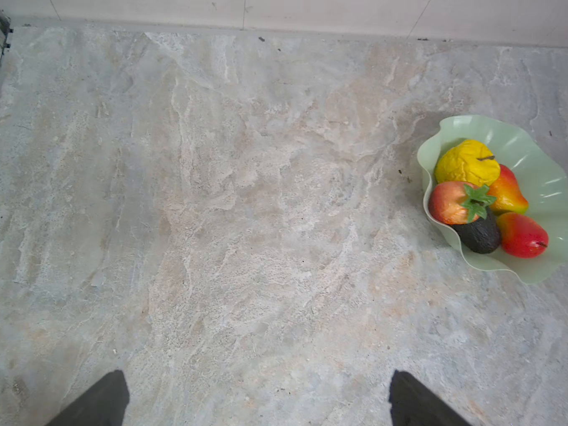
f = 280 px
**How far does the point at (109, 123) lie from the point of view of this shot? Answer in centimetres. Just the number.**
36.8

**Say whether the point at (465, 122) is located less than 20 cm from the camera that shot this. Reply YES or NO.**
NO

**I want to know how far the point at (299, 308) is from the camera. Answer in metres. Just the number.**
0.346

